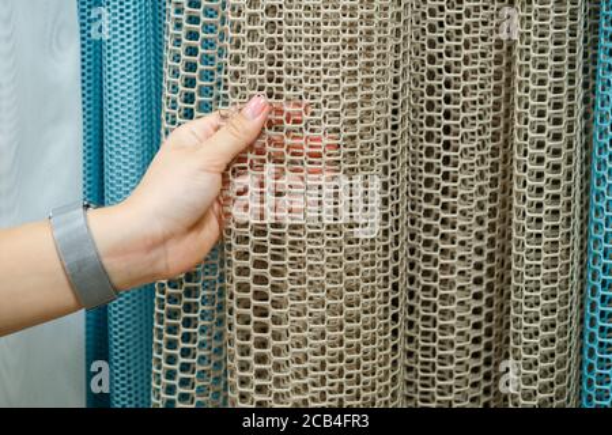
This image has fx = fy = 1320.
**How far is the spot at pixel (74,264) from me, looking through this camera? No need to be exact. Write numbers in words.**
Seventy-four centimetres

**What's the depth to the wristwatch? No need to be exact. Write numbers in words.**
Seventy-four centimetres

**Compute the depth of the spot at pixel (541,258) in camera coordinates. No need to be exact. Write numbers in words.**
Seventy-six centimetres

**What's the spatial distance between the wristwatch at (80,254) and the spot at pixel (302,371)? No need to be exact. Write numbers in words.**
Fourteen centimetres

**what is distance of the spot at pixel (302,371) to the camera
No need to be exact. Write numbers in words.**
Seventy-six centimetres

